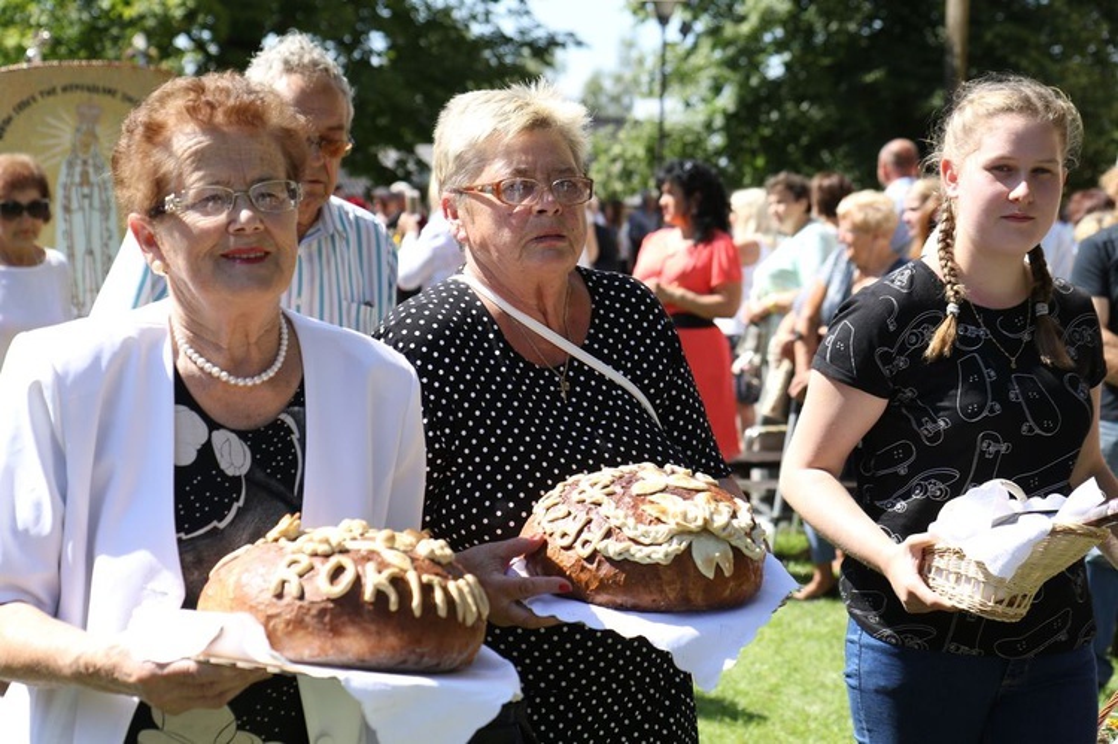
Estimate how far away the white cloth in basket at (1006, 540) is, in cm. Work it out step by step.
Edges: (979, 561), (1094, 477)
Actual size ≈ 26.3 cm
Size in pixels = √((1094 - 979)² + (561 - 477)²) = 142 px
Focal length ≈ 1430 px
Depth = focal length · actual size / size in pixels = 1430 · 26.3 / 142 = 264.9 cm
